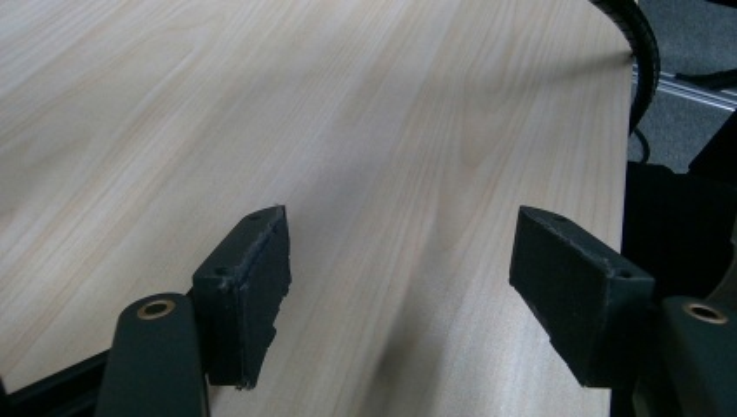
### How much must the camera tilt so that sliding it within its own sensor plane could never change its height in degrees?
29

